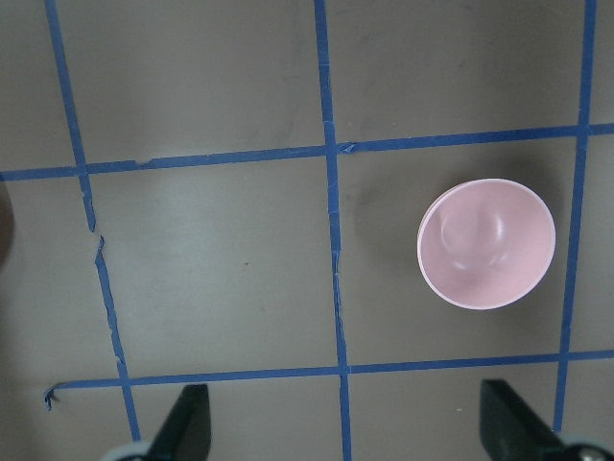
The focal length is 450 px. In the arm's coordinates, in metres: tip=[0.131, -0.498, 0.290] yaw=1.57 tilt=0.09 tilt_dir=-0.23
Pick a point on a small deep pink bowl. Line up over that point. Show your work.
Small deep pink bowl: at (486, 235)
Where the gripper would land: (329, 232)
Gap right in the image ≈ 0.156 m
Gap up in the image ≈ -0.006 m
Image right, in the arm's axes = (cos(yaw), sin(yaw)) = (cos(1.57), sin(1.57)) = (0.001, 1.000)
Image up, in the arm's axes = (-sin(yaw), cos(yaw)) = (-1.000, 0.001)
Move = gap right × image right + gap up × image up = 0.156 × (0.001, 1.000) + (-0.006) × (-1.000, 0.001) = (0.006, 0.156) m
New position = tip + move = (0.131, -0.498) + (0.006, 0.156) = (0.137, -0.342) m
Distance to move = √(0.006² + 0.156²) = 0.156 m
Lined up to begin with (within 0.02 m)? 0.156 ≥ 0.02, so no
